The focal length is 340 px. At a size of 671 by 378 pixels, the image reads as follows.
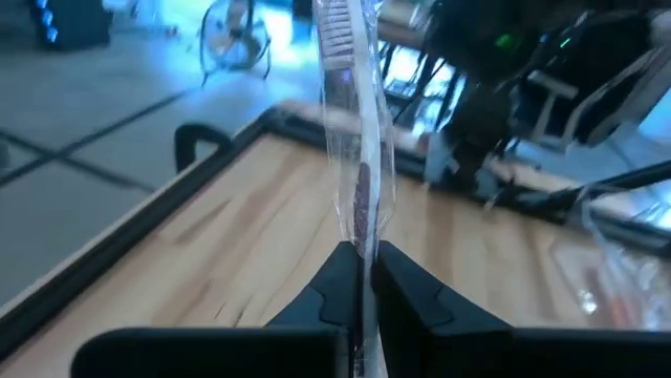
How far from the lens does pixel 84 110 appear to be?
7.311 ft

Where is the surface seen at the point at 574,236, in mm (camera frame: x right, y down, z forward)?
(387, 73, 551)

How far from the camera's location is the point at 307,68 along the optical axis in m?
3.599

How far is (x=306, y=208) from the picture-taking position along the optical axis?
0.486 meters

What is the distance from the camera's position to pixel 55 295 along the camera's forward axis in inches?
11.96

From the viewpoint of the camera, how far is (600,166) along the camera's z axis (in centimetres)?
255.9

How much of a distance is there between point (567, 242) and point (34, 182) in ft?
7.055

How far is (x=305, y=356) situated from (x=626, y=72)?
7.542 ft

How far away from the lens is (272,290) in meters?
0.367

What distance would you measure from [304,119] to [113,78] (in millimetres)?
2759

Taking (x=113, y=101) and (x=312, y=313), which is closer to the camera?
(x=312, y=313)

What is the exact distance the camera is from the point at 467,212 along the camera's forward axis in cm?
55.1

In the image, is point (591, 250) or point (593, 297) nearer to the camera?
point (593, 297)

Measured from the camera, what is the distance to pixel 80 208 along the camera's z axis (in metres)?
1.557

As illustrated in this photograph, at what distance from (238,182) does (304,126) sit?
203mm

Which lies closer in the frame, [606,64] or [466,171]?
[466,171]

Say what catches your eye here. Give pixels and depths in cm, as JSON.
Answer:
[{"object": "wrapped toothbrush", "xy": [354, 137], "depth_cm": 10.9}]

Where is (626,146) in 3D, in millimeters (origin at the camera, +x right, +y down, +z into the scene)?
(2650, -421, 3080)
